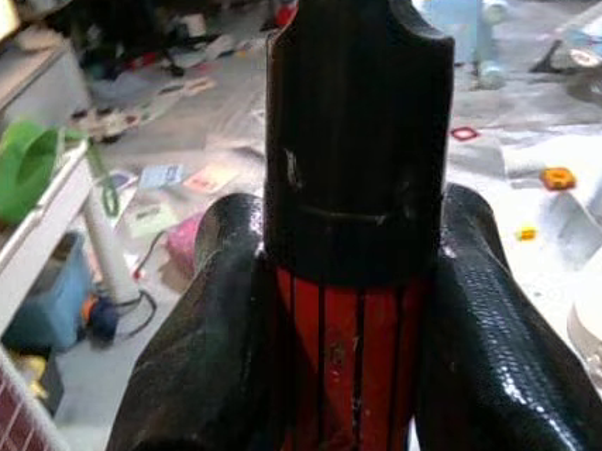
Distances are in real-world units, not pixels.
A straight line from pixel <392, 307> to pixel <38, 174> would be 105 cm long.
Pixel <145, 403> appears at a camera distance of 6 cm.
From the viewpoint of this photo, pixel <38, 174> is 100 cm away.
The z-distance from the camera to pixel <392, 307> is 7 cm.
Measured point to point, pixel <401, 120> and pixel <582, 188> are 146 cm apart.
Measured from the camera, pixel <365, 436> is 8 cm away.
